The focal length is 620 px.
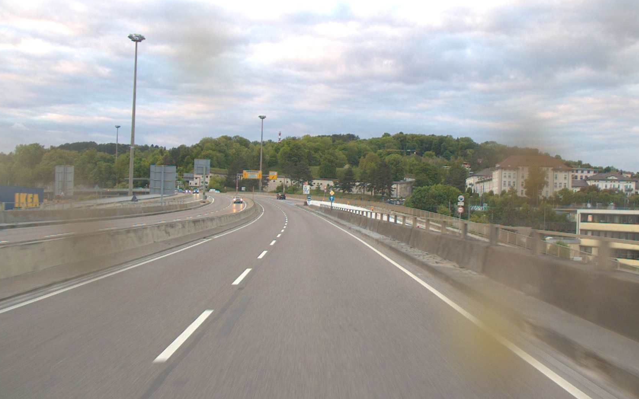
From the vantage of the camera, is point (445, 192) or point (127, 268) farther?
point (445, 192)

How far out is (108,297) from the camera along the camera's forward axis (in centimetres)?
1002

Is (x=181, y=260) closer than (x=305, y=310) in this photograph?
No

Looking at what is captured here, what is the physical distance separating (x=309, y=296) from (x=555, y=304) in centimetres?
394

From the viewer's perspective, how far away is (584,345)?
6.19 m

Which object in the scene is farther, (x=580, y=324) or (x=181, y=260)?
(x=181, y=260)

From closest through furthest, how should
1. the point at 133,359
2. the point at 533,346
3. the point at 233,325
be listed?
the point at 133,359, the point at 533,346, the point at 233,325

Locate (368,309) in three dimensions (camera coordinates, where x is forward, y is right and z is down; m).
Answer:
(9.14, 0.73, 1.57)

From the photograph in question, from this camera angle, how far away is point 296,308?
9.23m

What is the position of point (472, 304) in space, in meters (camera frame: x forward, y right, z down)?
(9.73, 2.43, 1.59)

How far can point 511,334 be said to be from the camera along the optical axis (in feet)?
24.3

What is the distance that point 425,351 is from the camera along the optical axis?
21.5 ft

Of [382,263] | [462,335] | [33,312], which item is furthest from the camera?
[382,263]

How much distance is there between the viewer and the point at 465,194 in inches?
2351

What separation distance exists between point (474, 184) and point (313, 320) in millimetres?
53632

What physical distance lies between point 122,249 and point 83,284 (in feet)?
21.1

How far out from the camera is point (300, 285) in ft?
39.1

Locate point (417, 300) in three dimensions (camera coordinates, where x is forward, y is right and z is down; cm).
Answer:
(1010, 161, 159)

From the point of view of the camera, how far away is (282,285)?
11.8m

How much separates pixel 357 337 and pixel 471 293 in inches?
159

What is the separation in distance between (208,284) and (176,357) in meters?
5.61

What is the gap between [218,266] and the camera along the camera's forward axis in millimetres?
15325

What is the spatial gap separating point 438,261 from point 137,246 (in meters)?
9.78
